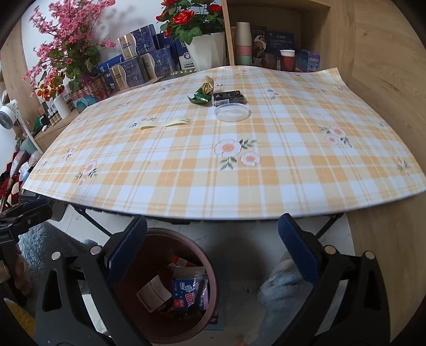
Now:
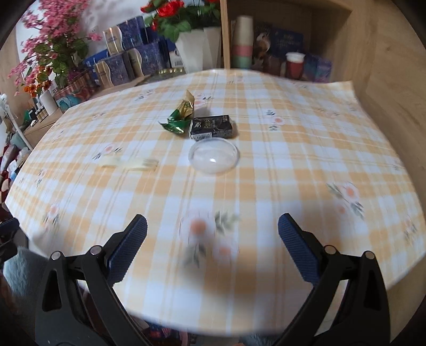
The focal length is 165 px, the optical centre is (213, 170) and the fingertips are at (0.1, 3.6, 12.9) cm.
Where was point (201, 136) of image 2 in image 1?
[221, 102]
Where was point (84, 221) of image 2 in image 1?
[127, 163]
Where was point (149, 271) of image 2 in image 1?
[192, 179]
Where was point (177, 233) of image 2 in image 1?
[212, 153]
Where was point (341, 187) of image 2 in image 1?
[330, 128]
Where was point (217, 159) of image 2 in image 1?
[235, 114]
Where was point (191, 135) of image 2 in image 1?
[214, 101]
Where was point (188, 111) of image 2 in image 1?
[209, 89]
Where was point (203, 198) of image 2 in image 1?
[229, 133]
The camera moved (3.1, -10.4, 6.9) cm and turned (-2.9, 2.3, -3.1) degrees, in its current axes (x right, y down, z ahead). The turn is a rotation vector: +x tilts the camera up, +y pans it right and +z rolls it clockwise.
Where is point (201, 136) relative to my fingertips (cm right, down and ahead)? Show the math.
In image 1: (221, 102)
Lens distortion: too large to triangulate
Depth: about 24.2 cm
Right of the camera = (x - centre x) * depth / focal length = (201 - 213) * 24.2 / 165 = -1.8 cm
Down from the camera = (y - centre y) * depth / focal length = (136 - 170) * 24.2 / 165 = -5.0 cm
From the fingertips = (right, down, depth) - fingertips = (-1.8, -5.0, 24.2) - (0.1, 3.6, 12.9) = (-1.9, -8.6, 11.3) cm
Between the fingers? no
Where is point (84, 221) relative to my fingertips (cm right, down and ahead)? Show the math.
In image 1: (127, 163)
Lens distortion: too large to triangulate
Depth: about 17.2 cm
Right of the camera: about -18.3 cm
Down from the camera: about 7.2 cm
From the fingertips = (right, down, depth) - fingertips = (-18.3, 7.2, 17.2) - (0.1, 3.6, 12.9) = (-18.4, 3.6, 4.3) cm
Between the fingers? no
